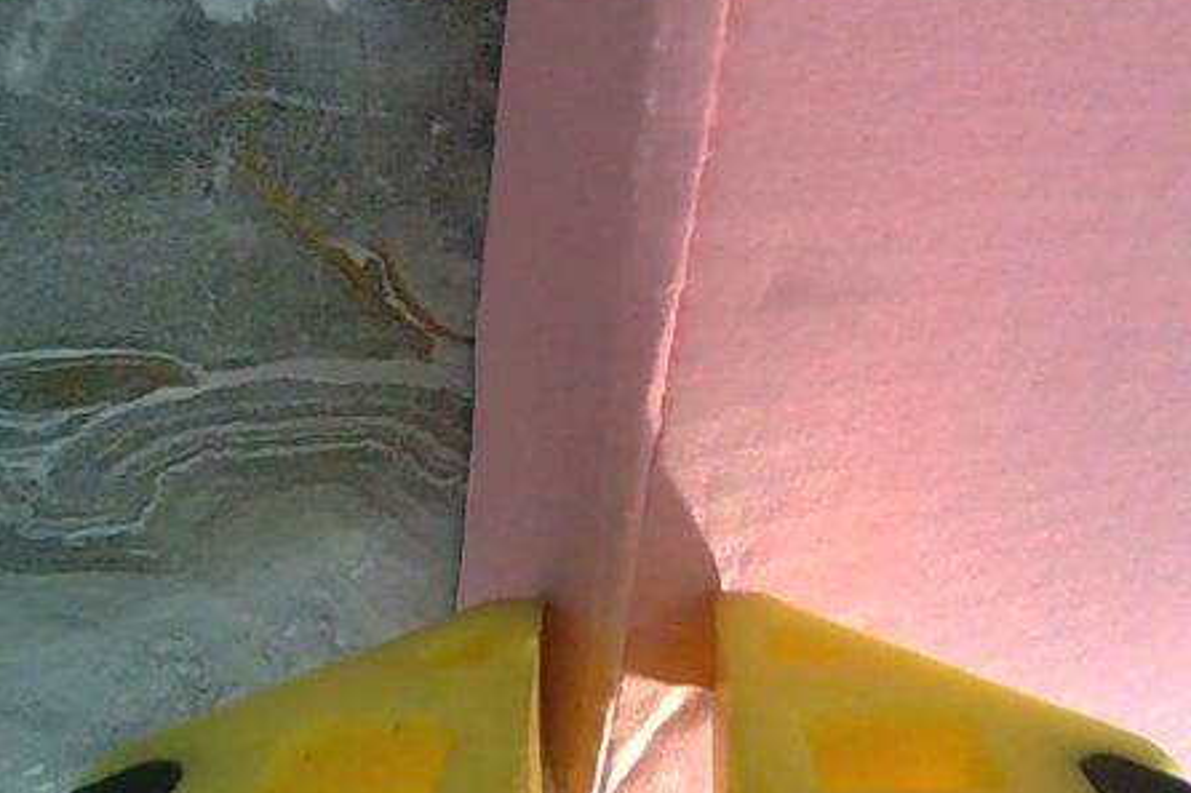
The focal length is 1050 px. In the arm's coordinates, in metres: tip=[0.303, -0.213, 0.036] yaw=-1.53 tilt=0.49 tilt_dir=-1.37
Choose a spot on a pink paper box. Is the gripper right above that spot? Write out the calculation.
Pink paper box: at (965, 279)
Going straight down, the gripper lands at: (623, 654)
Gap right in the image ≈ 0.036 m
Gap up in the image ≈ 0.030 m
Image right, in the arm's axes = (cos(yaw), sin(yaw)) = (cos(-1.53), sin(-1.53)) = (0.041, -0.999)
Image up, in the arm's axes = (-sin(yaw), cos(yaw)) = (0.999, 0.041)
Move = gap right · image right + gap up · image up = 0.036 · (0.041, -0.999) + 0.030 · (0.999, 0.041) = (0.031, -0.035) m
Goal = tip + move = (0.303, -0.213) + (0.031, -0.035) = (0.334, -0.248) m
Distance to move = √(0.031² + (-0.035)²) = 0.047 m
Lined up (within 0.02 m)? 0.047 ≥ 0.02, so no
